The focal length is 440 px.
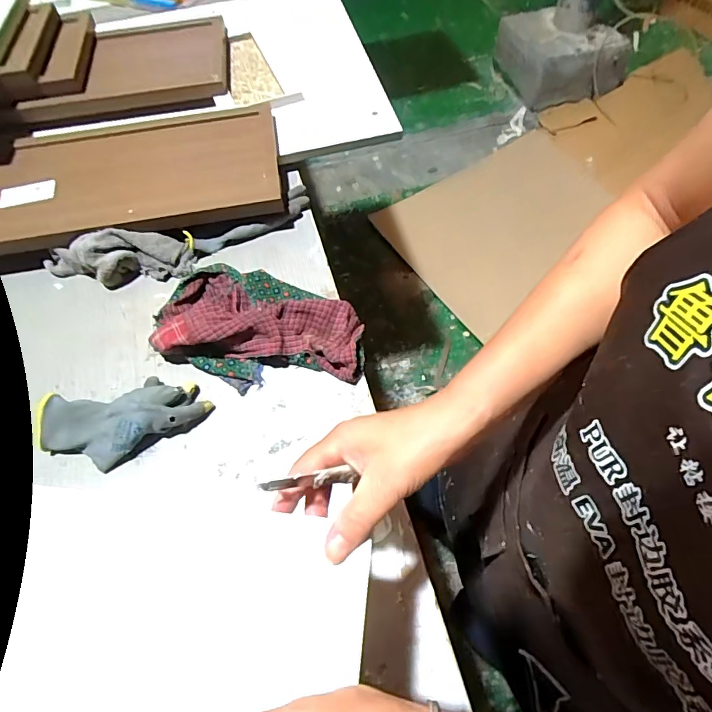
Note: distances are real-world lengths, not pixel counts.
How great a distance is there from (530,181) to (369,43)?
36.81 inches

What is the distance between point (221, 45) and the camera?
0.822 m

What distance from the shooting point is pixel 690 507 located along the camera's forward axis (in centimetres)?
19.0

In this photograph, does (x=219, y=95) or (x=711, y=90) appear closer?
(x=219, y=95)

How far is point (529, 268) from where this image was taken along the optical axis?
192.8cm

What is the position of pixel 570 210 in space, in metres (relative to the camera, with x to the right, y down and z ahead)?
(0.872, -0.592, 1.799)

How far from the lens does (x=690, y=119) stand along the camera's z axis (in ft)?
5.570

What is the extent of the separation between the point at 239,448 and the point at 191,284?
0.237 m

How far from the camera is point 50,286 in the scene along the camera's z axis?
630 mm

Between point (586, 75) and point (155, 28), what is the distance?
159.5 centimetres

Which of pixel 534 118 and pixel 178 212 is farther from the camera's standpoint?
pixel 534 118

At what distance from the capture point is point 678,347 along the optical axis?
0.649 ft

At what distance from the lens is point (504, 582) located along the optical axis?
0.401 m

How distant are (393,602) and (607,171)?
71.94 inches

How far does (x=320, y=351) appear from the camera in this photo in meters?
0.552

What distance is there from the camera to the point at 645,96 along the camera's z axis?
1.742 metres

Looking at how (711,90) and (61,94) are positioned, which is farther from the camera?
(711,90)

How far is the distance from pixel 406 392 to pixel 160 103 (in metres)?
0.916

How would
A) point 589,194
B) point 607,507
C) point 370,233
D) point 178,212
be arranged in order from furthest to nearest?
point 589,194
point 370,233
point 178,212
point 607,507

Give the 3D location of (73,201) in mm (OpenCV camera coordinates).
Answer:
(-402, -220, 631)

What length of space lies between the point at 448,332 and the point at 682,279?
122.5 centimetres

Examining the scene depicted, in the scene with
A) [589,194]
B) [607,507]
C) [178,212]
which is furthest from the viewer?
[589,194]

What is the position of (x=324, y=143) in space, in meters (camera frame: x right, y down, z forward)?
(-0.087, -0.583, 1.213)
